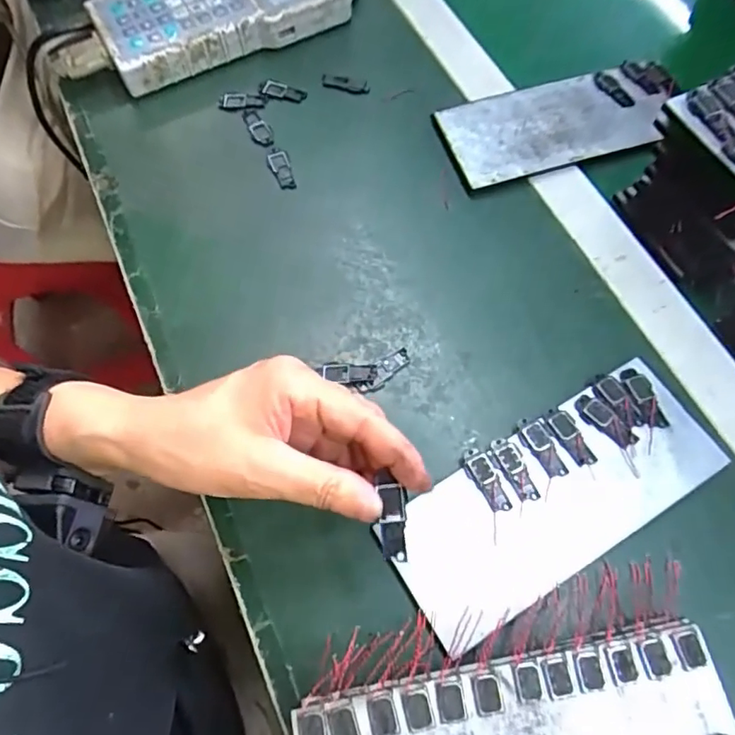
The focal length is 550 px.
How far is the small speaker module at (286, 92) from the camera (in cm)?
45.0
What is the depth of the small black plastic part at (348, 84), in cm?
45.1
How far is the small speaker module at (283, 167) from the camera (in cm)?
42.1
